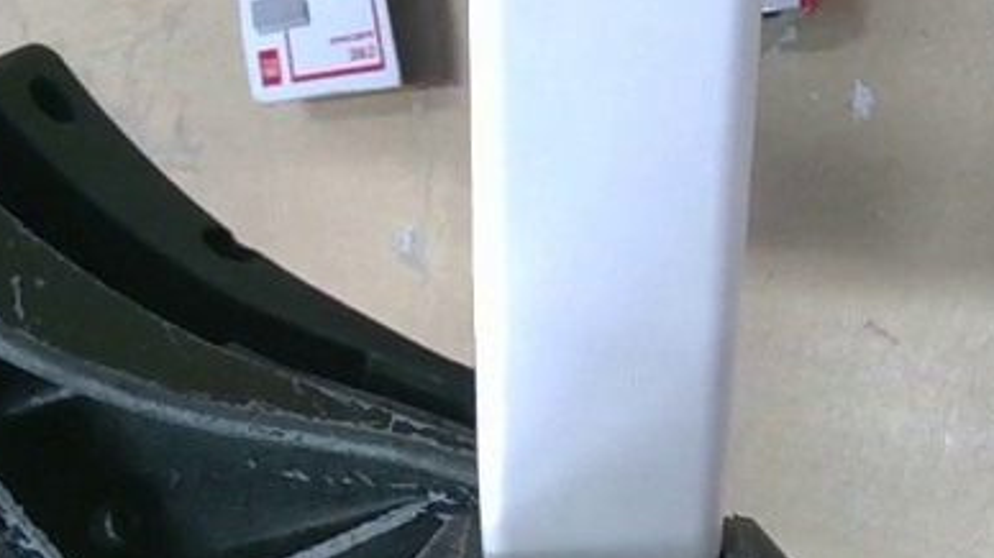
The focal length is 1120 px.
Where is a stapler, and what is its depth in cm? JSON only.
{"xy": [608, 177], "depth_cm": 10.8}
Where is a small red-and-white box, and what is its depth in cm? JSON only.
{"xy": [336, 19], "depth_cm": 29.4}
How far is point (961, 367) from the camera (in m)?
0.225
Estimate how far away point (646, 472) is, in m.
0.120
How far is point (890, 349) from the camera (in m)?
0.235
